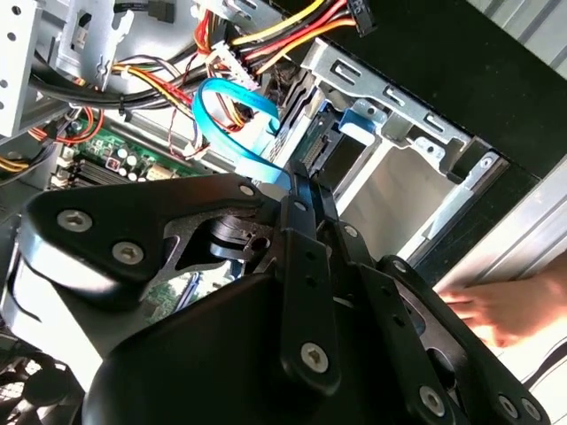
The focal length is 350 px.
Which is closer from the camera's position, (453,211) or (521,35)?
(453,211)

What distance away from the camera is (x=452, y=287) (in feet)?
1.372

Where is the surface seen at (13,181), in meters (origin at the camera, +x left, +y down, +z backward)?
(0.255, -0.028, -0.329)

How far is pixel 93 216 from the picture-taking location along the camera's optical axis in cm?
7.5

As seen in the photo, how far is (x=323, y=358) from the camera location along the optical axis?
65mm

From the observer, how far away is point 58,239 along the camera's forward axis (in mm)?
66

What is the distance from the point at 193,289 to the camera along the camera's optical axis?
15.32 inches

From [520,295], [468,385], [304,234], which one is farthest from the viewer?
[520,295]

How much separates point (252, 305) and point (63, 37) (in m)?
0.242

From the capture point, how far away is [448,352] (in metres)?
0.097

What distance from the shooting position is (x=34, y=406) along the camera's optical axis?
305 millimetres

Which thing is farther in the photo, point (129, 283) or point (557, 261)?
point (557, 261)

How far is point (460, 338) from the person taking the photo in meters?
0.099

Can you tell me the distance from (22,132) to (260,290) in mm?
221

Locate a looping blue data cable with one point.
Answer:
[203, 112]

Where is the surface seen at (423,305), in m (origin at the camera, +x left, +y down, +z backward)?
(-0.044, 0.030, -0.109)

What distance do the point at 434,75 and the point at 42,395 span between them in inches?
15.51

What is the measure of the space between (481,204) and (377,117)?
0.213ft
